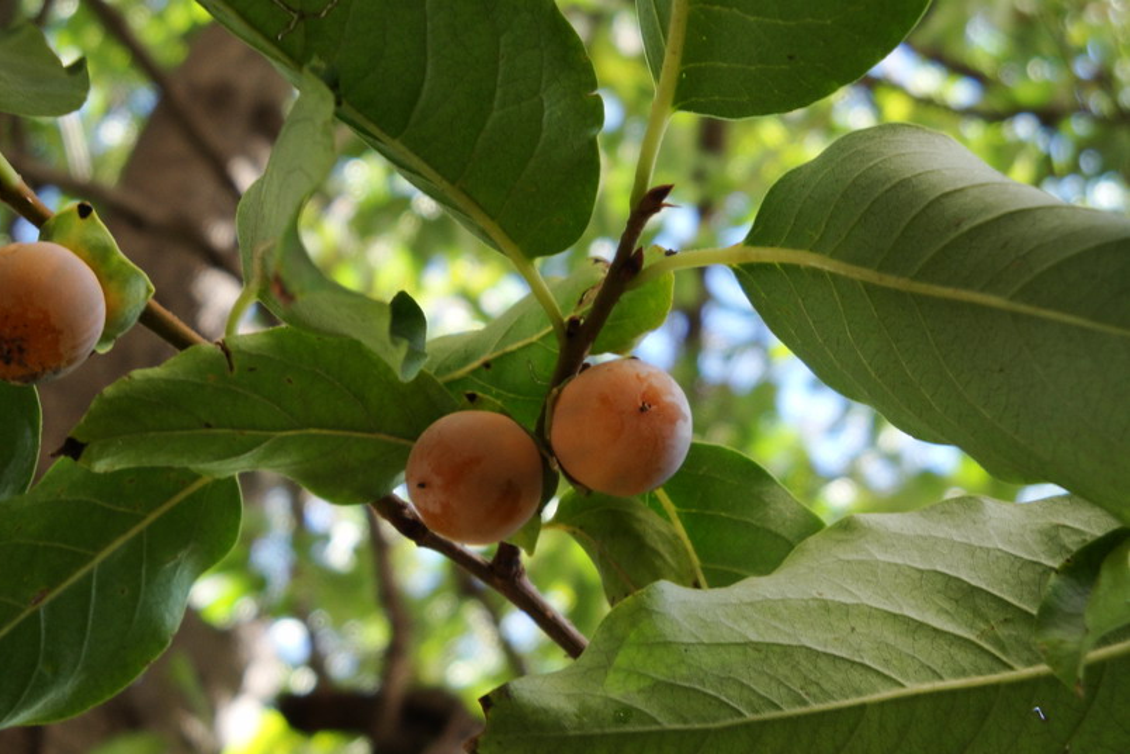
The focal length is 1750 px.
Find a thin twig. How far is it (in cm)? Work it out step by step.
Position in the image: (607, 291)
Endpoints: (537, 429), (664, 184)
Size in the image = √((664 - 537)² + (429 - 184)²) = 276 px
Actual size ≈ 4.9 cm
Distance = focal length × actual size / size in the image = 1750 × 4.9 / 276 = 31.1 cm
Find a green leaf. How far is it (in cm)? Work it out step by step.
Position in the image: (269, 415)
Endpoints: (86, 415), (451, 410)
Size in the image = √((451 - 86)² + (415 - 410)²) = 365 px
Actual size ≈ 6.5 cm
Distance = focal length × actual size / size in the image = 1750 × 6.5 / 365 = 31.2 cm
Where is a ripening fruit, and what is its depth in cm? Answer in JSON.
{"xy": [31, 312], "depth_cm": 28.4}
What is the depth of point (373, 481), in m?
0.323
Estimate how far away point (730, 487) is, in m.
0.343
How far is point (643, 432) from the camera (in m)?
0.299
